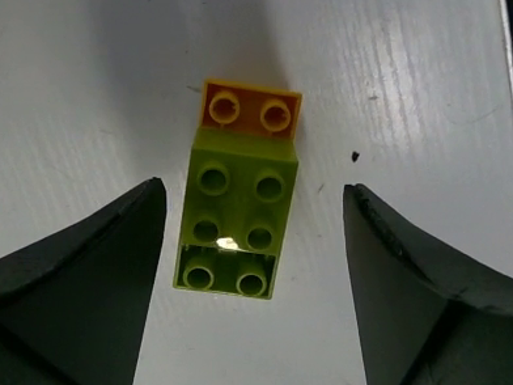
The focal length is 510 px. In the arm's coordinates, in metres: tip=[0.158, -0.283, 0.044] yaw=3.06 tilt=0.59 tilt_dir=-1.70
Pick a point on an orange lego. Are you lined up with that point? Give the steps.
Orange lego: at (238, 108)
Where the gripper would land: (252, 189)
Offset right in the picture ~ -0.004 m
Offset up in the picture ~ 0.021 m
Picture right, in the arm's axes = (cos(yaw), sin(yaw)) = (cos(3.06), sin(3.06)) = (-0.997, 0.082)
Picture up, in the arm's axes = (-sin(yaw), cos(yaw)) = (-0.082, -0.997)
Move = offset right * picture right + offset up * picture up = -0.004 * (-0.997, 0.082) + 0.021 * (-0.082, -0.997) = (0.002, -0.021) m
New position = tip + move = (0.158, -0.283) + (0.002, -0.021) = (0.160, -0.304) m
Distance to move = sqrt(0.002**2 + (-0.021)**2) = 0.021 m
Lined up (within 0.02 m)? 0.021 >= 0.02, so no
